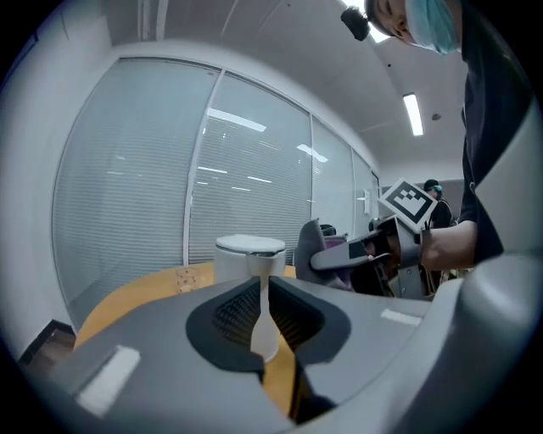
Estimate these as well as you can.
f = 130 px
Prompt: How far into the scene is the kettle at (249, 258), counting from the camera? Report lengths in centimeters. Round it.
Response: 18 cm.

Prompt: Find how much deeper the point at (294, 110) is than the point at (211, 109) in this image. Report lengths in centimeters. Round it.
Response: 42 cm.

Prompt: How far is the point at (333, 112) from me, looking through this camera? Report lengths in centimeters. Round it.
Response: 161 cm.

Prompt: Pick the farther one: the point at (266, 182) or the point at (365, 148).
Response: The point at (365, 148).

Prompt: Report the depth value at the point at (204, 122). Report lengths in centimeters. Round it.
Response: 74 cm.

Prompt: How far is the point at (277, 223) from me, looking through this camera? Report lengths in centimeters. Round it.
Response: 107 cm.

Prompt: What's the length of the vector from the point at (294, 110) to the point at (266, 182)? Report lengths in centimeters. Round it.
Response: 97 cm.

